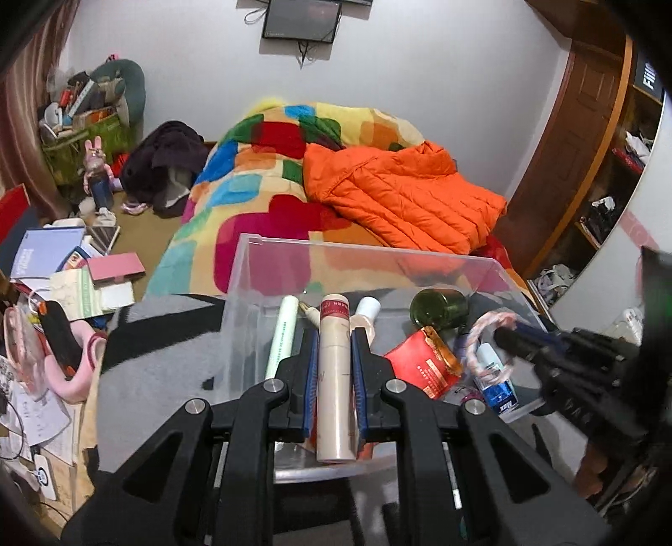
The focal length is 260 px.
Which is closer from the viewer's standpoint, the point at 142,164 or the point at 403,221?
the point at 403,221

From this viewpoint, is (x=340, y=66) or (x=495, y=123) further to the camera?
(x=495, y=123)

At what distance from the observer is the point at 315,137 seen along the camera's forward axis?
0.70 m

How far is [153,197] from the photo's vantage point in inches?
26.72

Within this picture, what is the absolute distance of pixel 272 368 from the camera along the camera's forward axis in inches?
6.71

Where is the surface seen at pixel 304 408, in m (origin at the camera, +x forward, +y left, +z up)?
(0.072, 0.010, -0.043)

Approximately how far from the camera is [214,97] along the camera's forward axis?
1.18 m

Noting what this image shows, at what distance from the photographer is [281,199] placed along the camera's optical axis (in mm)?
502

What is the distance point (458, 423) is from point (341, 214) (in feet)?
1.54

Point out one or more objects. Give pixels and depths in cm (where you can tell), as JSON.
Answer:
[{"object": "red band", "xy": [334, 308]}, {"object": "clear plastic box", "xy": [251, 269]}, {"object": "green jar", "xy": [441, 308], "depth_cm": 21.0}, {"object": "pale green tube", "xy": [281, 336], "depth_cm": 19.3}, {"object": "orange puffer jacket", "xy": [402, 197], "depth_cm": 51.2}, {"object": "red packet", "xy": [424, 373], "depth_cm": 17.8}]

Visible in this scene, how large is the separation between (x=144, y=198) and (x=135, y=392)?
2.621 ft

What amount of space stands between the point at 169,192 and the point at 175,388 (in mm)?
762

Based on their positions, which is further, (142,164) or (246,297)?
(142,164)

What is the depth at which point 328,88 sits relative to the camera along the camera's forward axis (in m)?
1.29

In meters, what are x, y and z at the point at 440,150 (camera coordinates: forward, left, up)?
(0.599, -0.281, 0.326)

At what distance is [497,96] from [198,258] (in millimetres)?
2185

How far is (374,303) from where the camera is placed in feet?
0.78

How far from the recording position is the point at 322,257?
0.20 meters
